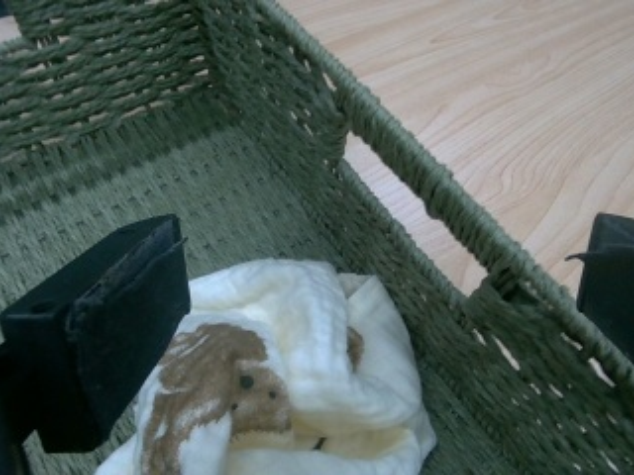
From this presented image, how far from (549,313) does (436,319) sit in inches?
2.57

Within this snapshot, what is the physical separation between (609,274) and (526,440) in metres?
0.123

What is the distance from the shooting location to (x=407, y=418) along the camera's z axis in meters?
0.171

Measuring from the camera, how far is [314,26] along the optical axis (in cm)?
35.7

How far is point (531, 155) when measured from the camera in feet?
0.966

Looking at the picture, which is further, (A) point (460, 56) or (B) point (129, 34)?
(A) point (460, 56)

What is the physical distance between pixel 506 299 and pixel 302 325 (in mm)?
78

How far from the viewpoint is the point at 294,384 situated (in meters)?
0.158

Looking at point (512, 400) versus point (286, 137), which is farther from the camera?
point (286, 137)

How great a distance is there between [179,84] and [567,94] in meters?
0.295

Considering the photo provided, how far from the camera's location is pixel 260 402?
5.99 inches

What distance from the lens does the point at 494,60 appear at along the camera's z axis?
0.346 meters

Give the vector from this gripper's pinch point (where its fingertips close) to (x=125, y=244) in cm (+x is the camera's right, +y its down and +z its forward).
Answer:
(-5.3, -0.1, -3.2)

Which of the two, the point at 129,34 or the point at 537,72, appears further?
the point at 537,72

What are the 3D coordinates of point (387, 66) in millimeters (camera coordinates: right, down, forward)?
(56, -136, 337)

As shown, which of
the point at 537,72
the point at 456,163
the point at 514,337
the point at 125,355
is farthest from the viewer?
the point at 537,72

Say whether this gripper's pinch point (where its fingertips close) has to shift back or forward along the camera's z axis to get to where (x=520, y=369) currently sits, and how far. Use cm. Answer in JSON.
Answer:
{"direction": "forward", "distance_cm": 3.6}

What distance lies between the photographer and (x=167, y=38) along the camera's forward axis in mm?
265

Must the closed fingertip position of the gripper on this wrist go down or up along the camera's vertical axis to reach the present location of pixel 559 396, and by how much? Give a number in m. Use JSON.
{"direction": "down", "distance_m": 0.051}

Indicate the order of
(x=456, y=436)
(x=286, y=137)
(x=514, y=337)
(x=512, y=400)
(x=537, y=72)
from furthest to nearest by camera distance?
(x=537, y=72)
(x=286, y=137)
(x=456, y=436)
(x=512, y=400)
(x=514, y=337)

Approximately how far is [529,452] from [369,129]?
0.482 ft

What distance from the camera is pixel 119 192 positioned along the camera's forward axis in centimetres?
26.5

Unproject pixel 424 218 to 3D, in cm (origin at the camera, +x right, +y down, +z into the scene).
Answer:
(6.8, -1.2, 26.6)

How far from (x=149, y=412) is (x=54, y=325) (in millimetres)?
103

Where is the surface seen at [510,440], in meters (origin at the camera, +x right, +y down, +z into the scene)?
(0.086, 0.090, 0.183)

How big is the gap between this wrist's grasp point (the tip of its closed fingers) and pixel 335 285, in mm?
89

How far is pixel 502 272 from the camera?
12.9 cm
